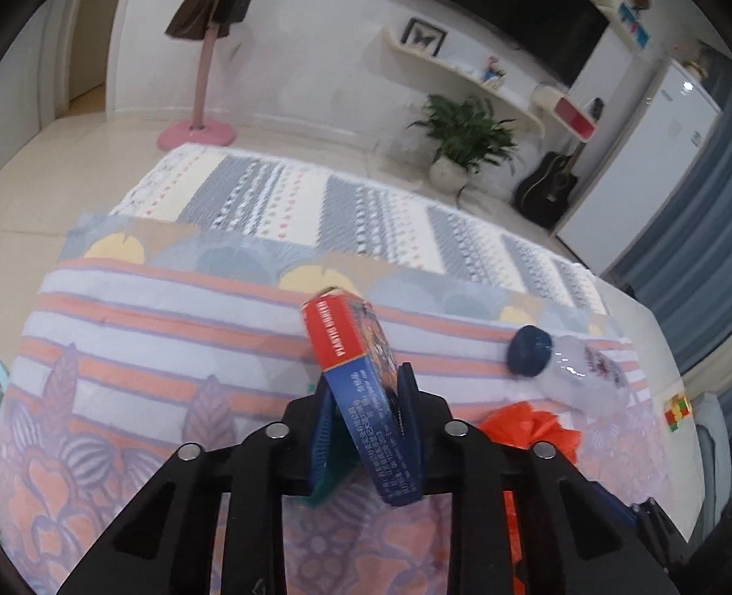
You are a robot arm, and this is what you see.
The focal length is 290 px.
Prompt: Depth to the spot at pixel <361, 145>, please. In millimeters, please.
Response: 1386 mm.

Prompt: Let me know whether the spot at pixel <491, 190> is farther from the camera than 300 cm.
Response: Nope.

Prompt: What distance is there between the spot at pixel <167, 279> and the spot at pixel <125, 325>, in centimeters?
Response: 4.2 cm.

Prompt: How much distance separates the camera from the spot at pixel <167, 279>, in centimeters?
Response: 15.5 cm.

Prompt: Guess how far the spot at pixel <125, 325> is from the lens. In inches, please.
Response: 5.0 in.

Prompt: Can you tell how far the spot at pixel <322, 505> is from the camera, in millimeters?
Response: 115 mm.

